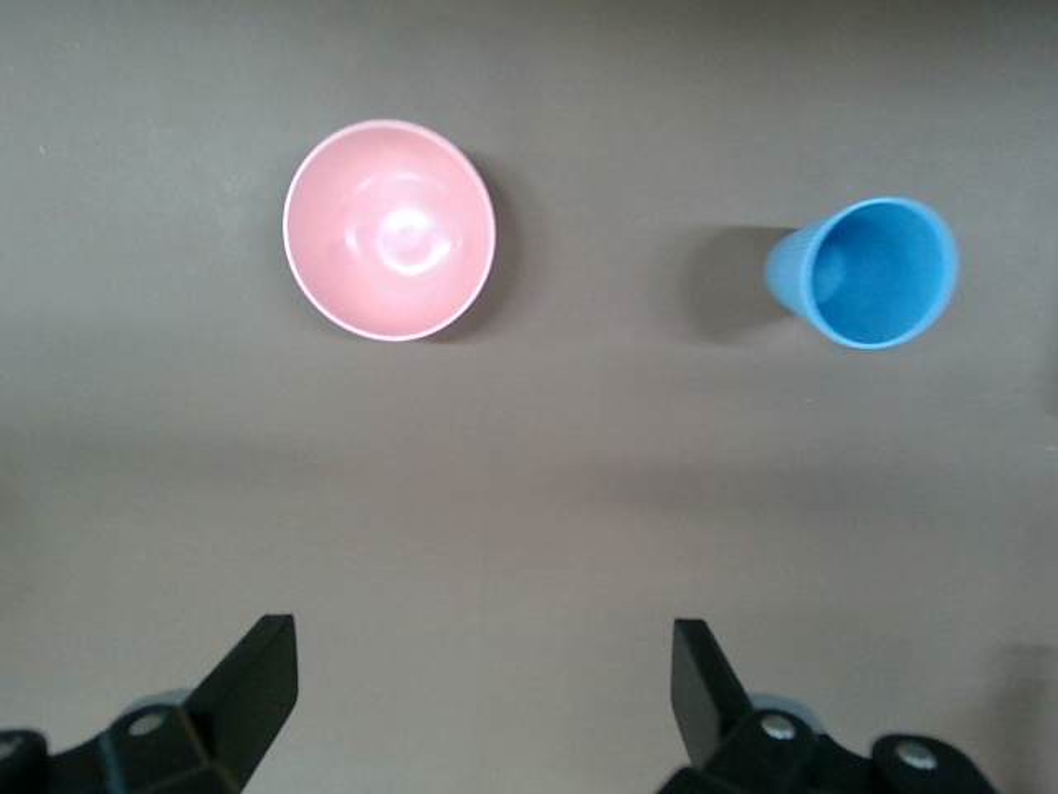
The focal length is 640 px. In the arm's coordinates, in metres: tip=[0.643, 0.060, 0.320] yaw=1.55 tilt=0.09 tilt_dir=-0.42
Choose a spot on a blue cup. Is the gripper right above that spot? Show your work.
Blue cup: pixel (868, 273)
Going straight down, the gripper lands at: (529, 393)
Gap right in the image ≈ 0.230 m
Gap up in the image ≈ 0.087 m
Image right, in the arm's axes = (cos(yaw), sin(yaw)) = (cos(1.55), sin(1.55)) = (0.021, 1.000)
Image up, in the arm's axes = (-sin(yaw), cos(yaw)) = (-1.000, 0.021)
Move = gap right * image right + gap up * image up = 0.230 * (0.021, 1.000) + 0.087 * (-1.000, 0.021) = (-0.082, 0.232) m
Target = tip + move = (0.643, 0.060) + (-0.082, 0.232) = (0.561, 0.292) m
Length of the move = sqrt((-0.082)^2 + 0.232^2) = 0.246 m
Lined up (within 0.02 m)? 0.246 >= 0.02, so no
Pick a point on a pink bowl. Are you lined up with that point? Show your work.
Pink bowl: pixel (387, 214)
Going straight down, the gripper lands at: (529, 393)
Gap right in the image ≈ -0.096 m
Gap up in the image ≈ 0.131 m
Image right, in the arm's axes = (cos(yaw), sin(yaw)) = (cos(1.55), sin(1.55)) = (0.021, 1.000)
Image up, in the arm's axes = (-sin(yaw), cos(yaw)) = (-1.000, 0.021)
Move = gap right * image right + gap up * image up = -0.096 * (0.021, 1.000) + 0.131 * (-1.000, 0.021) = (-0.133, -0.093) m
Target = tip + move = (0.643, 0.060) + (-0.133, -0.093) = (0.510, -0.033) m
Length of the move = sqrt((-0.133)^2 + (-0.093)^2) = 0.162 m
Lined up (within 0.02 m)? 0.162 >= 0.02, so no
